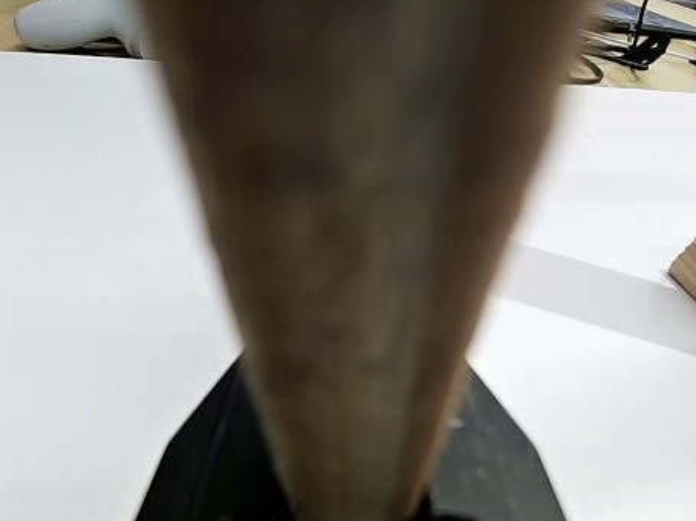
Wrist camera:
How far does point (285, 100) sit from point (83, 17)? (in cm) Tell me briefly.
A straight line from point (83, 17) to point (285, 100) would be 45.9 cm long.

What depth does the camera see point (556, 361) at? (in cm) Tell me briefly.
From the lens, point (556, 361) is about 16.5 cm away.

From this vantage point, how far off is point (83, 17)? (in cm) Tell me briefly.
Along the camera's viewing axis, point (83, 17) is 39.7 cm out.

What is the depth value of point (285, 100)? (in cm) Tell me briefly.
The camera sees point (285, 100) at a depth of 3.4 cm.

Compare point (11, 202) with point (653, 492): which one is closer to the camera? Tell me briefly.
For point (11, 202) versus point (653, 492), closer to the camera is point (653, 492).

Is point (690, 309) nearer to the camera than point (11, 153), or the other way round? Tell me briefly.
In the depth comparison of point (11, 153) and point (690, 309), the closer one is point (690, 309).

